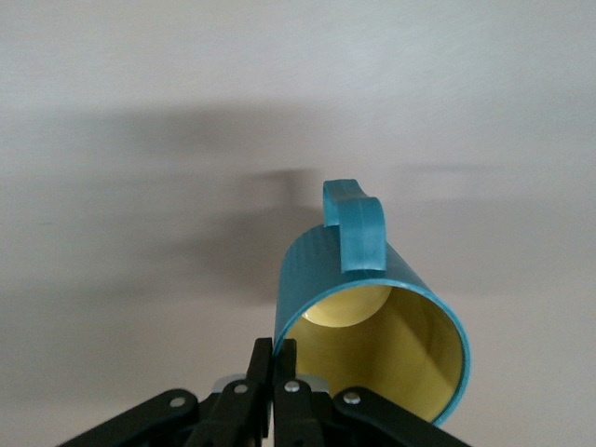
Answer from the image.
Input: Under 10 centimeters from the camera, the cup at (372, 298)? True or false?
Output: False
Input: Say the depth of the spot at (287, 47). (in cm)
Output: I'd estimate 24.3 centimeters.
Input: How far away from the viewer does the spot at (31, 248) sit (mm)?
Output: It's roughly 298 millimeters from the lens.
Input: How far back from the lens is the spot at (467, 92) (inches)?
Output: Roughly 9.9 inches from the viewpoint.
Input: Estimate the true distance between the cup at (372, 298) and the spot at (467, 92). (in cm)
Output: It comes to 15.8 centimeters.
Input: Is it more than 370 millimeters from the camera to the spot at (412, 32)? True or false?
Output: False
